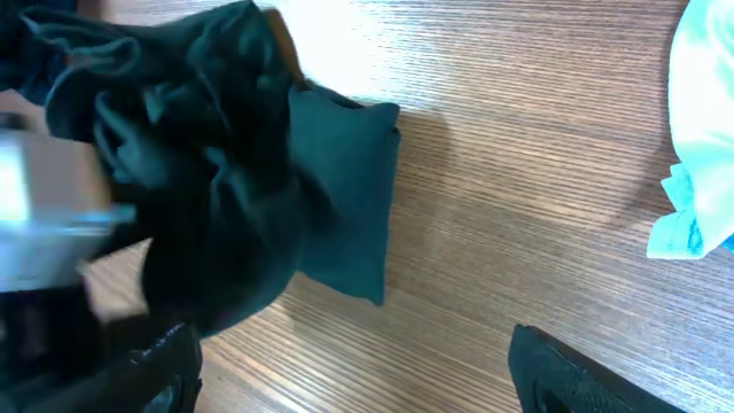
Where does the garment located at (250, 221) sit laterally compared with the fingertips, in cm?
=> 7.0 cm left
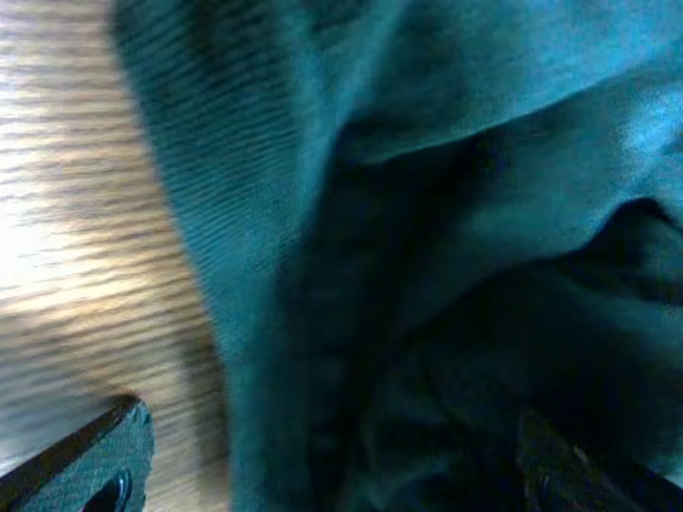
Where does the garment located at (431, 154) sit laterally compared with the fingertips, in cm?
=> 1.9 cm right
